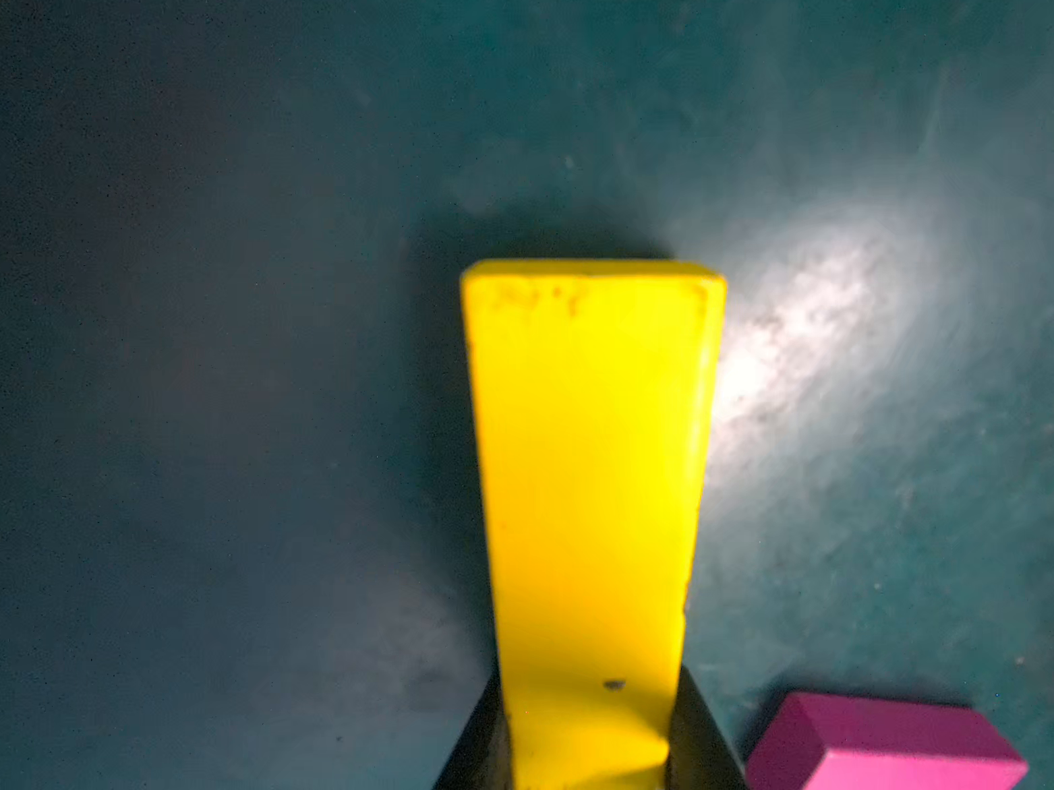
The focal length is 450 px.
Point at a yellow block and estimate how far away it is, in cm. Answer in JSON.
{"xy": [591, 339], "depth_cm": 5.3}
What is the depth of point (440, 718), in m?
0.10
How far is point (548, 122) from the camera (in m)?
0.06
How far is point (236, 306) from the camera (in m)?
0.06
